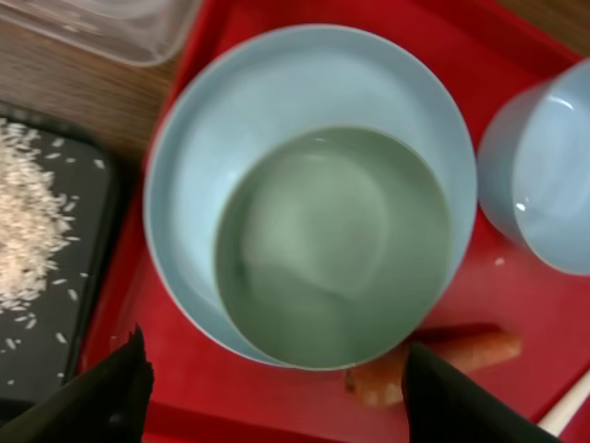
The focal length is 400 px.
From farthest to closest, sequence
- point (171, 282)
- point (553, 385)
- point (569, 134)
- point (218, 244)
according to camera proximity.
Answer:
point (553, 385) → point (569, 134) → point (171, 282) → point (218, 244)

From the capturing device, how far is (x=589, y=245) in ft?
0.826

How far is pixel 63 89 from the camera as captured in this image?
19.2 cm

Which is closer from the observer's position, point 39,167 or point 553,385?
point 39,167

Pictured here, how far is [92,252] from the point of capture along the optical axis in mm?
208

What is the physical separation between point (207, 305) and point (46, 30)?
0.158 metres

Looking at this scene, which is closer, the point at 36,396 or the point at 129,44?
the point at 129,44

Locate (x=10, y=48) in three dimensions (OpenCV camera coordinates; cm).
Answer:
(-13.6, -8.2, 18.2)

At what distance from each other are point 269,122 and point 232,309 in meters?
0.101

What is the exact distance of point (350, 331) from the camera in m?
0.224

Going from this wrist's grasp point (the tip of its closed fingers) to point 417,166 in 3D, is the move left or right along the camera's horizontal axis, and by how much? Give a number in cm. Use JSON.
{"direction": "right", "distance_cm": 6.4}

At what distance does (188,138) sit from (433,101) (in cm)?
13.6

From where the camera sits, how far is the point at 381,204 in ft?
0.772

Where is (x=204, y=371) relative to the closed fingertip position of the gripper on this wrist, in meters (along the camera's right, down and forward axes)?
(-0.049, 0.056, 0.143)

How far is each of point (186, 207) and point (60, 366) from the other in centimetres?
11.4

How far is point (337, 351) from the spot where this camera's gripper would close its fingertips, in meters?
0.126

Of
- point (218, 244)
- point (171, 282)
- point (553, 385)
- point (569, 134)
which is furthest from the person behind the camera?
point (553, 385)

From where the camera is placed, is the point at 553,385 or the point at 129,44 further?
the point at 553,385

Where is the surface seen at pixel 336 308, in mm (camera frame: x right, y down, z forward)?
(24, 51, 237)

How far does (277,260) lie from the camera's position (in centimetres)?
23.0

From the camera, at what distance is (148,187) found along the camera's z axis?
18.9cm

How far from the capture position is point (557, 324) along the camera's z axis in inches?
11.83

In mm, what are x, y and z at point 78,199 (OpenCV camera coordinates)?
(-112, -11, 201)

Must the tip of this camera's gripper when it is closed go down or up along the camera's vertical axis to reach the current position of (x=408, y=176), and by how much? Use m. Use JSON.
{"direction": "up", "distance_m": 0.057}

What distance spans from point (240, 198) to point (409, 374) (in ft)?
0.426

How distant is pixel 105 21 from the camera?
187 mm

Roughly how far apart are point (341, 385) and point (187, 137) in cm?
18.5
